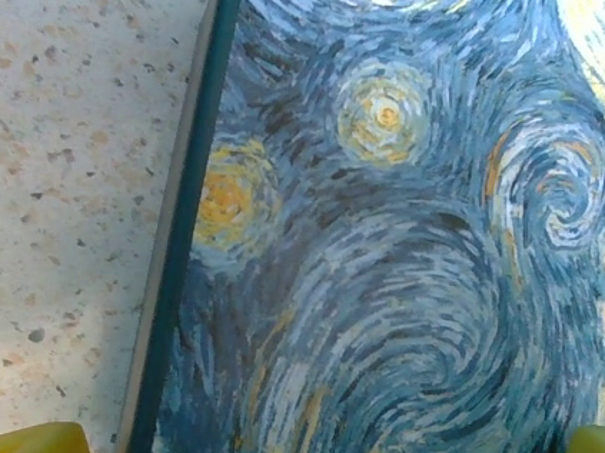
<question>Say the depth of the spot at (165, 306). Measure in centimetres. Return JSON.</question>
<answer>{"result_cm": 6.9}</answer>
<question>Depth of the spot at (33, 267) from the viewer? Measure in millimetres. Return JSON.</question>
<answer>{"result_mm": 133}</answer>
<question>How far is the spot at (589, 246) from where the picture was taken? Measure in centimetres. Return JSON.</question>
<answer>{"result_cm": 8.9}</answer>
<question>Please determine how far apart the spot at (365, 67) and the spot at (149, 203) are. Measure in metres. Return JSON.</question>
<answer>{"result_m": 0.081}</answer>
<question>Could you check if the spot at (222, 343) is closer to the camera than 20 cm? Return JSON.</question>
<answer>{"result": true}</answer>
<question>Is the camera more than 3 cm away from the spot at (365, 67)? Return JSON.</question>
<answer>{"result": true}</answer>
